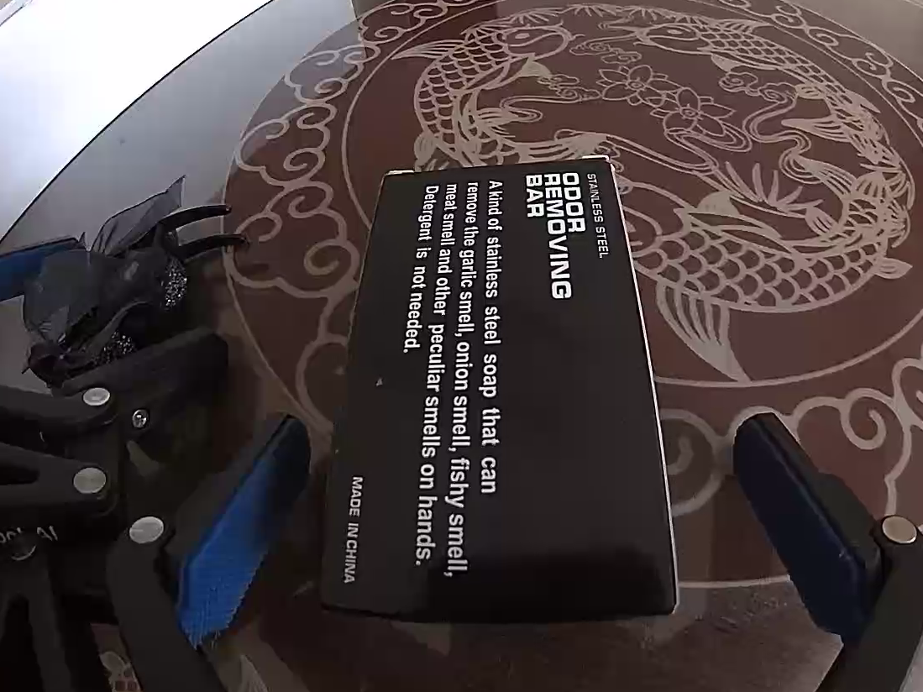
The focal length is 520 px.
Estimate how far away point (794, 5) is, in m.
0.265
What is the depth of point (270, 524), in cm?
8.7
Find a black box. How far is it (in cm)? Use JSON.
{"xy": [500, 473], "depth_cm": 8.2}
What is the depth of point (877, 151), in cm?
17.8
